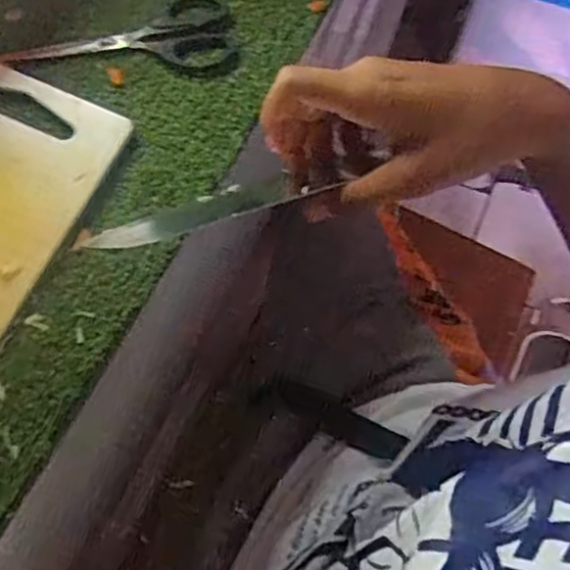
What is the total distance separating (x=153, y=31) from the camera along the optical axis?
1.363 feet

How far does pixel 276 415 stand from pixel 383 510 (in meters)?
0.212

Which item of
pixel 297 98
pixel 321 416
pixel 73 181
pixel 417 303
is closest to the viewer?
pixel 297 98

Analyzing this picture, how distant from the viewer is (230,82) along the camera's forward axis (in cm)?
41.3

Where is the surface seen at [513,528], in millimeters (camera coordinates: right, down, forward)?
(81, 85, 262)

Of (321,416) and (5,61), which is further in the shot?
(321,416)

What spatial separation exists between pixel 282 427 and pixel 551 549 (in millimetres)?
340

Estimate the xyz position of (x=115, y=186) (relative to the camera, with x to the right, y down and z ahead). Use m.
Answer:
(-0.104, -0.060, 0.380)

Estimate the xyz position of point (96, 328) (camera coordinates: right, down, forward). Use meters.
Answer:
(-0.104, 0.022, 0.353)

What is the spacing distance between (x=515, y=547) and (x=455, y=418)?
154mm

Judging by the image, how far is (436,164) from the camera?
32.4 cm

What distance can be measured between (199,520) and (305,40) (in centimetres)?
40.5

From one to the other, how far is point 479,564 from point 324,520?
21.7 centimetres

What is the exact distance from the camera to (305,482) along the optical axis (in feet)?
1.681

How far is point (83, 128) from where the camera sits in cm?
38.3

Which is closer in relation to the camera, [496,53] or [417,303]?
[417,303]

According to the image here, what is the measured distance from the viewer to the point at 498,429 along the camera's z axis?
35.4cm

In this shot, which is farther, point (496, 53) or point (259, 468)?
point (496, 53)

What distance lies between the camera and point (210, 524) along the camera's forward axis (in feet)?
1.861

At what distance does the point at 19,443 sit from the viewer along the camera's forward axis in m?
0.330

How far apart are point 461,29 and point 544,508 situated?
1.381 meters

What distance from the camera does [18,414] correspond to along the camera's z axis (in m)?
0.334

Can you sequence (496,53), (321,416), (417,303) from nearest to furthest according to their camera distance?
1. (321,416)
2. (417,303)
3. (496,53)
